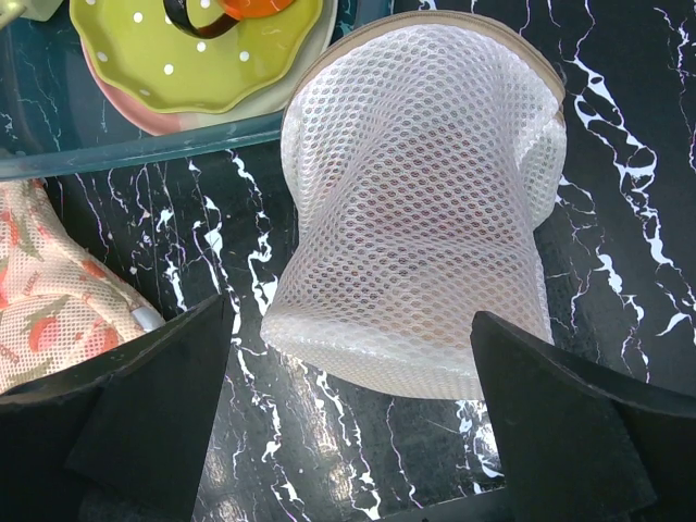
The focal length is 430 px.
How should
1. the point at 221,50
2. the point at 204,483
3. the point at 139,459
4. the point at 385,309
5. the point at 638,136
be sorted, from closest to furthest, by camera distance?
1. the point at 139,459
2. the point at 385,309
3. the point at 638,136
4. the point at 221,50
5. the point at 204,483

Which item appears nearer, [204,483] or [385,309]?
[385,309]

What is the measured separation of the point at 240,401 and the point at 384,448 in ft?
0.401

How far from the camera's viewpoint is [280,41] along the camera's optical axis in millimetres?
304

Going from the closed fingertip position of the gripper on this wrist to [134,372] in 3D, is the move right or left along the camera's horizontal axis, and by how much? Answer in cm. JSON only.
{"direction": "left", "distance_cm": 4.1}

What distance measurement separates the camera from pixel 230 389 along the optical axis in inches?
13.80

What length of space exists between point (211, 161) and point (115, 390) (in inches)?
11.66

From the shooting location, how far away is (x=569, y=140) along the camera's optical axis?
0.964 feet

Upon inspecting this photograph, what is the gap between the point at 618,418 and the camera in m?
0.065

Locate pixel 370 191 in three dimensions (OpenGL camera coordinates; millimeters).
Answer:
(8, 31, -181)

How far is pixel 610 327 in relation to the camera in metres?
0.296

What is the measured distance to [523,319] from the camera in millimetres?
170

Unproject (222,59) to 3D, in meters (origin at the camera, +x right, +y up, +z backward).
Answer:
(-0.097, 0.153, -0.314)

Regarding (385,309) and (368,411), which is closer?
(385,309)

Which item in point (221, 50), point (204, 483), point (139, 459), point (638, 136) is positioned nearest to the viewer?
point (139, 459)

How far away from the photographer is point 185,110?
30.8 centimetres

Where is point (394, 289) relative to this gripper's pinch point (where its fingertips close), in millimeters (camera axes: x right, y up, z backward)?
(18, 10, -21)

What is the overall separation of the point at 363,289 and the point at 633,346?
0.231 m

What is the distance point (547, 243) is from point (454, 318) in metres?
0.170

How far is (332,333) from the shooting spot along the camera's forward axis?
174mm

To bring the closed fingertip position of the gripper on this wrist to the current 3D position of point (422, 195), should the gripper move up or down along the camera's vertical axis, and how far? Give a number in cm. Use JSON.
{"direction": "up", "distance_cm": 4.9}

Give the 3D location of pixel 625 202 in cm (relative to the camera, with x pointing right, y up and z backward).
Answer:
(18.8, 4.3, -28.9)

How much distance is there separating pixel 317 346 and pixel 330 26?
0.237m

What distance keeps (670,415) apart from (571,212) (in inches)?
10.66

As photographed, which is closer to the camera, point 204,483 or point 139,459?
point 139,459

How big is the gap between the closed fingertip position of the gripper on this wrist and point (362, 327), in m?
0.022

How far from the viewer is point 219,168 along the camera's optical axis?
13.45 inches
